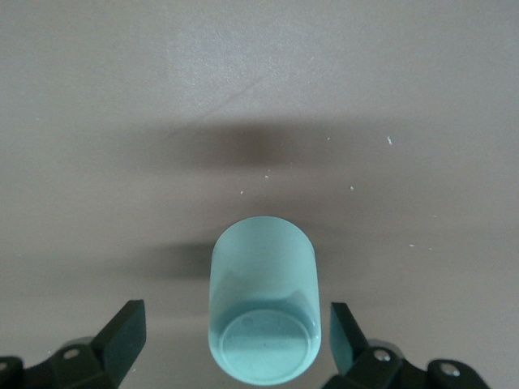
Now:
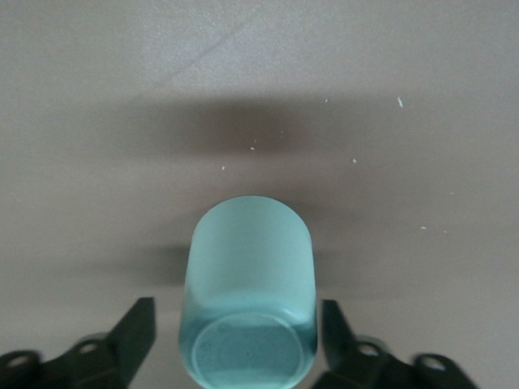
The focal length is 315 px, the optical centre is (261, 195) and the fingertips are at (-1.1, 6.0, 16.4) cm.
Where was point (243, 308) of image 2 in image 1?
[260, 308]
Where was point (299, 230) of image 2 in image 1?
[305, 247]
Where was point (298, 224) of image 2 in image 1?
[305, 241]
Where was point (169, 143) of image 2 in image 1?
[192, 162]
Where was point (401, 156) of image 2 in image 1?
[394, 177]
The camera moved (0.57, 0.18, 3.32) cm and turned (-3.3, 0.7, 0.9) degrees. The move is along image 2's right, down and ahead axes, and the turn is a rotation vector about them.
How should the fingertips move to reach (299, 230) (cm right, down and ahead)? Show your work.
Match in image 1: (305, 247)
Lens distortion: small
Corrected for the turn = (305, 247) rotated by (3.3, -0.7, -0.9) degrees = (301, 228)
Disparity in x = 301 - 299 = 2 px, too small to triangulate
Estimated depth ~ 18.2 cm
Right of the camera = (x - centre x) * depth / focal length = (299 - 261) * 18.2 / 315 = 2.2 cm
Down from the camera = (y - centre y) * depth / focal length = (230 - 195) * 18.2 / 315 = 2.0 cm
From the fingertips = (right, down, depth) - fingertips = (2.2, 2.0, 18.2) - (-1.1, 6.0, 16.4) = (3.3, -4.0, 1.8) cm
If I closed now, would that point be between the fingertips? no
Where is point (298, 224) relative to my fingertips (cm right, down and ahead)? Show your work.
Match in image 1: (305, 241)
Lens distortion: small
Corrected for the turn = (305, 241) rotated by (3.3, -0.7, -0.9) degrees = (301, 222)
Disparity in x = 301 - 298 = 3 px, too small to triangulate
Estimated depth ~ 18.6 cm
Right of the camera = (x - centre x) * depth / focal length = (298 - 261) * 18.6 / 315 = 2.2 cm
Down from the camera = (y - centre y) * depth / focal length = (224 - 195) * 18.6 / 315 = 1.7 cm
From the fingertips = (right, down, depth) - fingertips = (2.2, 1.7, 18.6) - (-1.1, 6.0, 16.4) = (3.3, -4.3, 2.2) cm
If I closed now, would that point be between the fingertips? no
